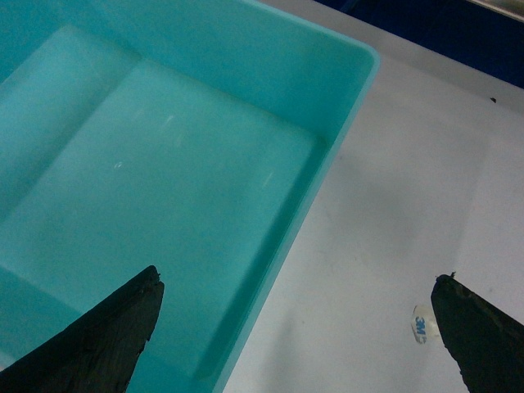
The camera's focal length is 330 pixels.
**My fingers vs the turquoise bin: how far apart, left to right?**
Left 9.6 centimeters.

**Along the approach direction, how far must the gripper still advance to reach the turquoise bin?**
About 20.8 centimeters.

